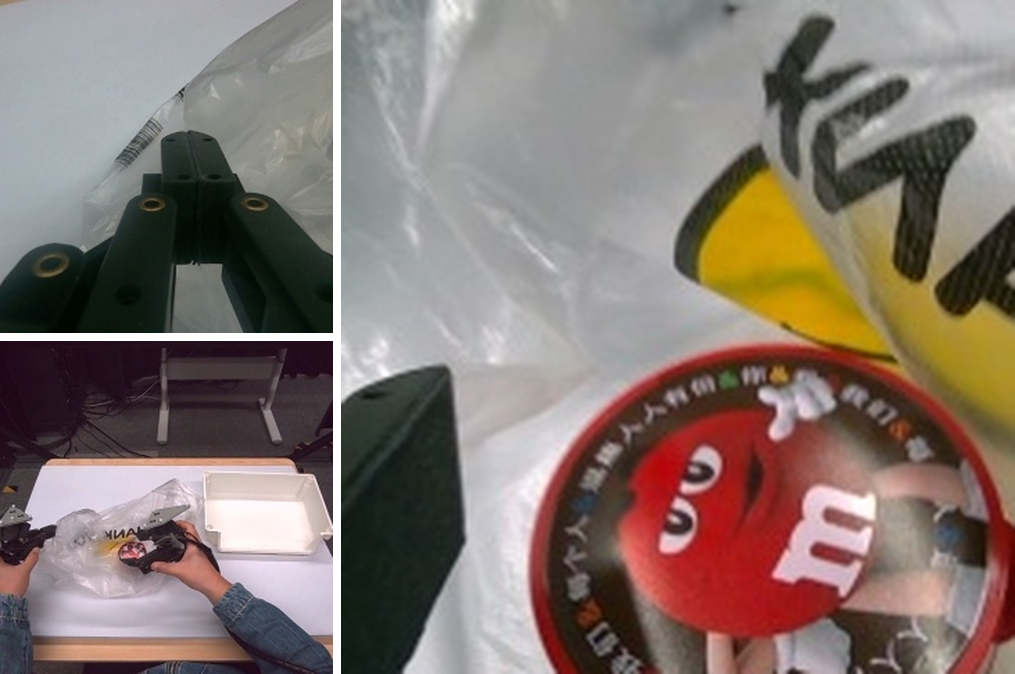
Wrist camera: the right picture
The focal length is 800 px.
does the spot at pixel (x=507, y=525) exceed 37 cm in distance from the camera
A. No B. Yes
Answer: A
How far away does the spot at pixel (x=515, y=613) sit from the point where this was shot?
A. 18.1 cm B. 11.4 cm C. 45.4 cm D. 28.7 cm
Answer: A
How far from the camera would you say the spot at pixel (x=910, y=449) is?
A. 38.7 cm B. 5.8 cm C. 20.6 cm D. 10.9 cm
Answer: D
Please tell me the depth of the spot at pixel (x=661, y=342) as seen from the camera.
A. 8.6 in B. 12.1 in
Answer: A
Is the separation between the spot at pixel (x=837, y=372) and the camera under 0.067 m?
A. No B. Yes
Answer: A
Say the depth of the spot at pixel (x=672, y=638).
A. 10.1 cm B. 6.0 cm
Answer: A
